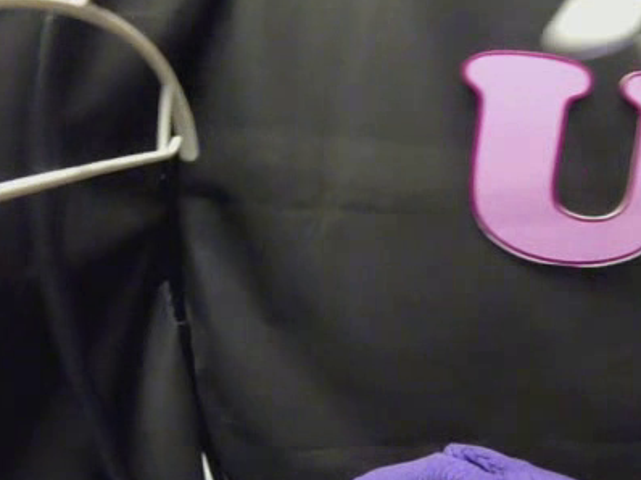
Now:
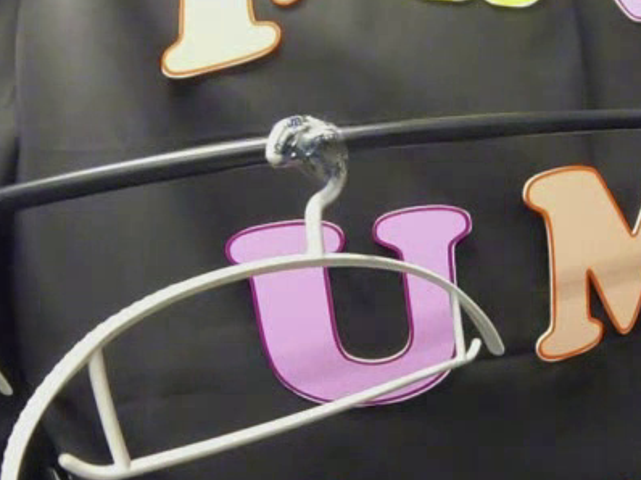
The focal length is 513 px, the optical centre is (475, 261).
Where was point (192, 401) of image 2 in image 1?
[372, 222]
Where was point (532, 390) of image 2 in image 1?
out of view
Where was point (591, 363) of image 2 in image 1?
out of view
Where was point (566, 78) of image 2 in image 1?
out of view
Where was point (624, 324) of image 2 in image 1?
out of view
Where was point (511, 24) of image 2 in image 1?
out of view
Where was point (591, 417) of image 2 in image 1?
out of view
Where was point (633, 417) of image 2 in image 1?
out of view
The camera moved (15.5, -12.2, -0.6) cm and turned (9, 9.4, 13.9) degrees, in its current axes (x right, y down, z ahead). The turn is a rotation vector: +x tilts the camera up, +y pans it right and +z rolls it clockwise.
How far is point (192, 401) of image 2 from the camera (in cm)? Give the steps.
Same point in image 1: (372, 222)
Lens distortion: too large to triangulate
Estimated depth ≈ 56.1 cm
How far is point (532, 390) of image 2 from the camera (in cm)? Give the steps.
Same point in image 1: out of view, so can't triangulate
Estimated depth ≈ 68.7 cm
